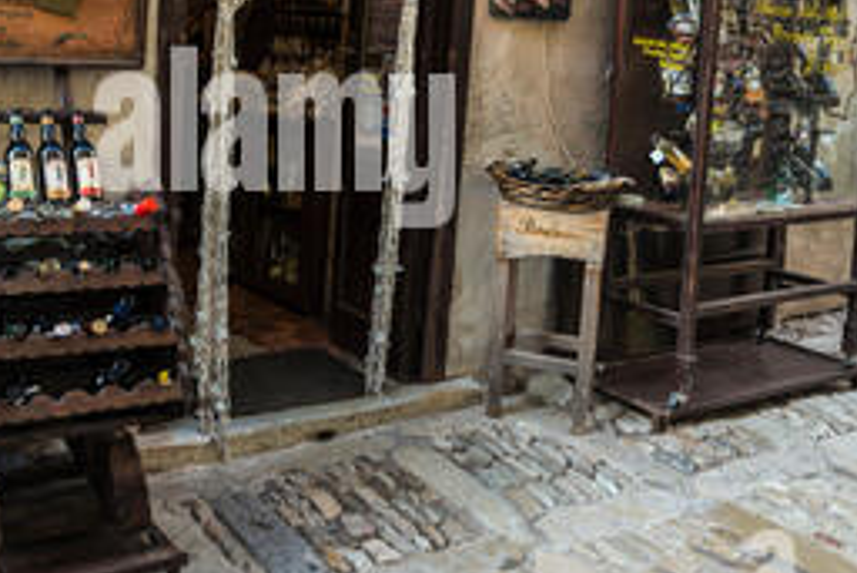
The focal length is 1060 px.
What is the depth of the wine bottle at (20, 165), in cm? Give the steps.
Opposite edges: (17, 111), (24, 207)
True size ≈ 30.1 cm
Size in pixels = √((24 - 17)² + (207 - 111)²) = 96 px
Depth = focal length × true size / size in pixels = 1060 × 30.1 / 96 = 332.4 cm
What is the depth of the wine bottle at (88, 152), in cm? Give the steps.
Opposite edges: (76, 112), (90, 204)
True size ≈ 29.6 cm
Size in pixels = √((90 - 76)² + (204 - 112)²) = 93 px
Depth = focal length × true size / size in pixels = 1060 × 29.6 / 93 = 337.4 cm
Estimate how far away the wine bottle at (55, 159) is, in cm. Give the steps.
Opposite edges: (49, 112), (57, 205)
True size ≈ 29.5 cm
Size in pixels = √((57 - 49)² + (205 - 112)²) = 93 px
Depth = focal length × true size / size in pixels = 1060 × 29.5 / 93 = 336.2 cm
